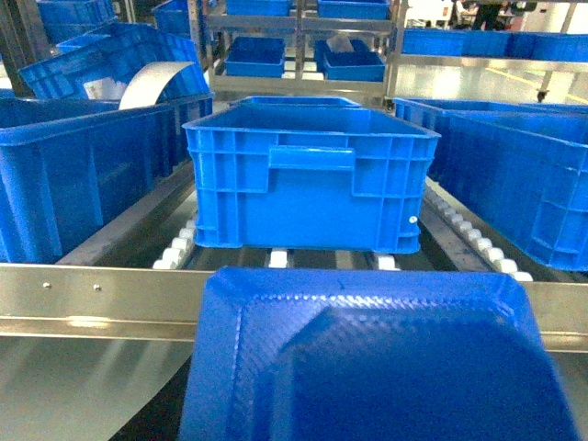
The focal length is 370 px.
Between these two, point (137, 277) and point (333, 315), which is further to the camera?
point (137, 277)

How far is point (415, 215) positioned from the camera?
0.485 metres

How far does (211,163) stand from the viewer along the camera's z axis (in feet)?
1.483

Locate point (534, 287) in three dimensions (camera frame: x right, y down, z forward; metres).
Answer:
(0.261, 0.064, 0.417)

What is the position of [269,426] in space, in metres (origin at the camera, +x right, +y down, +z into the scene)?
(-0.006, 0.034, 0.065)

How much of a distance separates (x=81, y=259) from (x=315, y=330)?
43.2 cm

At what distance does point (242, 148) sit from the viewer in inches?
17.43

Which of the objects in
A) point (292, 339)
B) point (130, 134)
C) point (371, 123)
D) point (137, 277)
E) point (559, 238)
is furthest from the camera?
point (371, 123)

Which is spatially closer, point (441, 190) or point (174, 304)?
point (174, 304)

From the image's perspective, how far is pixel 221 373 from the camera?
81 mm

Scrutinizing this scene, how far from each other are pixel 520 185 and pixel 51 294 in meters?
0.619

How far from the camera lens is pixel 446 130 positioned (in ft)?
2.619

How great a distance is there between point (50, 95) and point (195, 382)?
0.984 metres

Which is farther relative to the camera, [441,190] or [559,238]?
[441,190]

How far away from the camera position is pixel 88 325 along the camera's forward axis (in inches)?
16.95

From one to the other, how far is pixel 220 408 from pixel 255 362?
1.1 centimetres

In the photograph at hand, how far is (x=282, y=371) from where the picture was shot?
0.068m

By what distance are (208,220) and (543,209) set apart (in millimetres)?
438

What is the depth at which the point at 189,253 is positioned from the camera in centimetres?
51.8

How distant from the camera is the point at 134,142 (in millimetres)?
648

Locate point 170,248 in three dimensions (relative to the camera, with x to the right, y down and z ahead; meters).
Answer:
(-0.188, 0.026, 0.527)

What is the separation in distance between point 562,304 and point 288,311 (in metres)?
0.456

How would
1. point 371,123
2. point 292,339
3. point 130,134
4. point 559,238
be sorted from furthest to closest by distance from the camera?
point 371,123, point 130,134, point 559,238, point 292,339
